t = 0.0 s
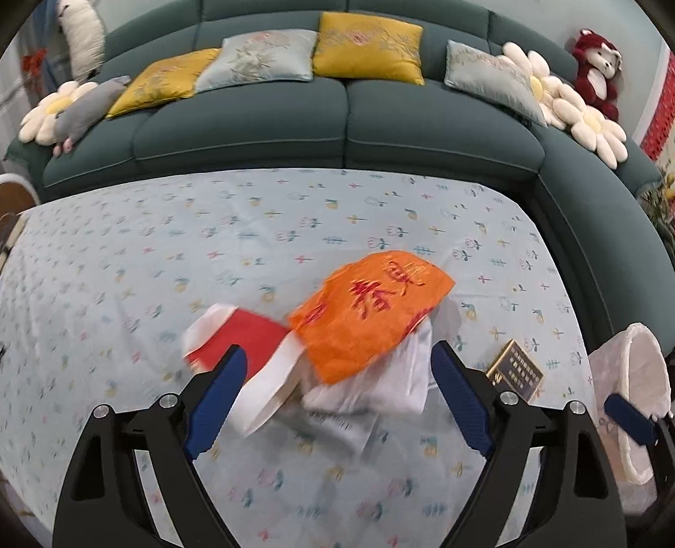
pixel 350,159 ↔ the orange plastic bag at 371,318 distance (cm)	65
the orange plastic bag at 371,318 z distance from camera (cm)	17
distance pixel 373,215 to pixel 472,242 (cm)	12
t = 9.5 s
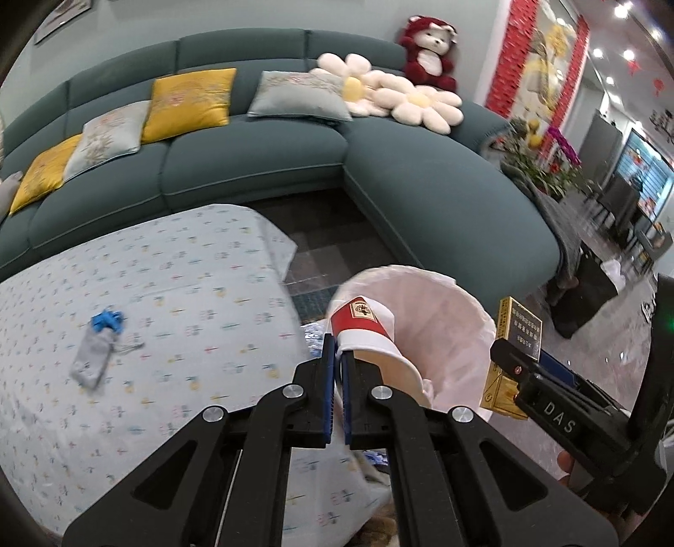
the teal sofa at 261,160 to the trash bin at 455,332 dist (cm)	78
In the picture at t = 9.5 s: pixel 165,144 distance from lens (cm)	78
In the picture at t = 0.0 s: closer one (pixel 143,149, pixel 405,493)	pixel 405,493
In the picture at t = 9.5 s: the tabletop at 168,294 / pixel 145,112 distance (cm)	107
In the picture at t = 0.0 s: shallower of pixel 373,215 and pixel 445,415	pixel 445,415
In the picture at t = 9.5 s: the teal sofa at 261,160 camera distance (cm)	80
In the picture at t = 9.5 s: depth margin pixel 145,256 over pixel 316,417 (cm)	28
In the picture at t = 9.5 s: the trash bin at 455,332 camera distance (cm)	38
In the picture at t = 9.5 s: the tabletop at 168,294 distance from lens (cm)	32
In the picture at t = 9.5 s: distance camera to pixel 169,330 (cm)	28
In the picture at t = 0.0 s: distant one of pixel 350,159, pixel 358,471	pixel 350,159
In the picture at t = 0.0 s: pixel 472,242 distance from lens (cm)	29
